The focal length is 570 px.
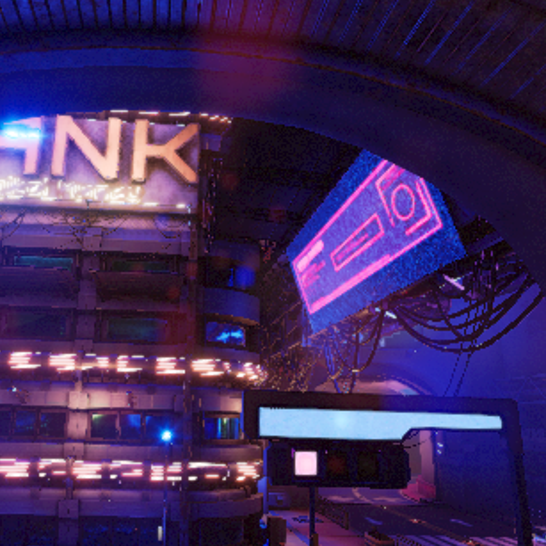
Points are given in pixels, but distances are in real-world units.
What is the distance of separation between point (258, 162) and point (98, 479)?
52.3 ft

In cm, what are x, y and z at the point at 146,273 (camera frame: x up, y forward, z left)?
(4, 2391, 554)

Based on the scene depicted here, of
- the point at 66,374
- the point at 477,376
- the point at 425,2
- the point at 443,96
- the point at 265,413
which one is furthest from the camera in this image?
the point at 477,376

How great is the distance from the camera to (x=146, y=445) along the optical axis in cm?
2655

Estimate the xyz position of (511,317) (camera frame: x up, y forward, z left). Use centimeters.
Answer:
(-379, 5467, -2077)

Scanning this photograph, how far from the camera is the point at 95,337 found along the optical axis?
27.6 meters

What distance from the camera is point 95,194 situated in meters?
27.6

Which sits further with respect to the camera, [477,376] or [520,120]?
[477,376]

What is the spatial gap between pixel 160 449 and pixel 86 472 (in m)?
3.53

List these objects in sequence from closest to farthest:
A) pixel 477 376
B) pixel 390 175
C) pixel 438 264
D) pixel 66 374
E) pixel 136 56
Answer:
pixel 136 56, pixel 438 264, pixel 390 175, pixel 66 374, pixel 477 376

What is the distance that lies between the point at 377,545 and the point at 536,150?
1133 inches

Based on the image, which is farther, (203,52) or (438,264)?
(438,264)

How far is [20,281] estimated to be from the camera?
25.6 m

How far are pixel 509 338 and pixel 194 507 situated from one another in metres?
37.5

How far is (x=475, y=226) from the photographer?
15.1 metres

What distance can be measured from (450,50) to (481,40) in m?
0.37

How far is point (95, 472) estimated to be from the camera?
24943mm

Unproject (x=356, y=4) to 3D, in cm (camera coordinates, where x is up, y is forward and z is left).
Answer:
(307, 651, -90)

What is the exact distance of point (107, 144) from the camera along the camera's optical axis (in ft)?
91.1

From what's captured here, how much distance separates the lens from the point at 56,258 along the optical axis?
2827 cm

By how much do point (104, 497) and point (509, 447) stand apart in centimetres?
1962

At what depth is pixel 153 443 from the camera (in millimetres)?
26906

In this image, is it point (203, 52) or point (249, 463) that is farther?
point (249, 463)
